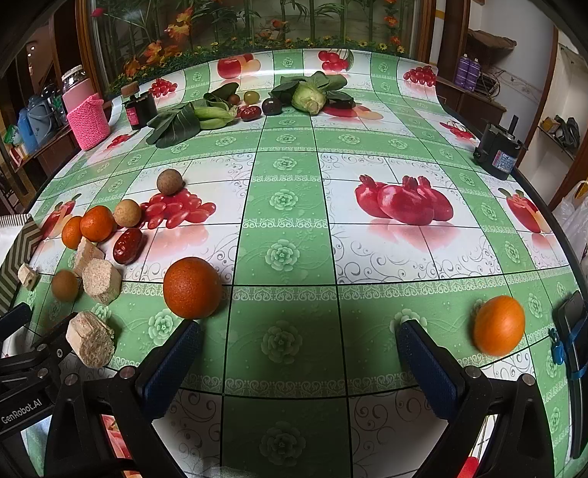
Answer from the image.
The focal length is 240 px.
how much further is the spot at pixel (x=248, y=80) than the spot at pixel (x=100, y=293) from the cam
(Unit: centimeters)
28.2 cm
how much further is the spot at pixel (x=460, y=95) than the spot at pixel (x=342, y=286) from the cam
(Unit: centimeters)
72.6 cm
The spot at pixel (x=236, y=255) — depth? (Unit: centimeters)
14.0 cm
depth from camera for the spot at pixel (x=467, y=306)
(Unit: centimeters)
11.2 cm
